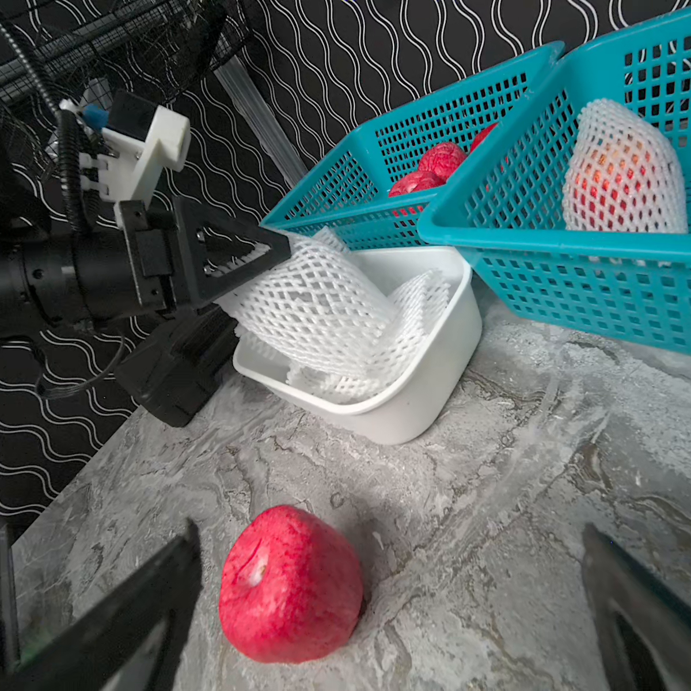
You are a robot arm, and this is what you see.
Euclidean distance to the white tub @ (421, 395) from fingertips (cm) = 17.3
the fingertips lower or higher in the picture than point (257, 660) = higher
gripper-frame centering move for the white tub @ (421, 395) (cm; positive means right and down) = (+1.6, +6.5)
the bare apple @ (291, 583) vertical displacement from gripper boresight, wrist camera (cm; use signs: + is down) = +10.0
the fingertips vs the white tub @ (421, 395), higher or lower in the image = lower
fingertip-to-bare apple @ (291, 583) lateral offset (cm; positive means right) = -5.2
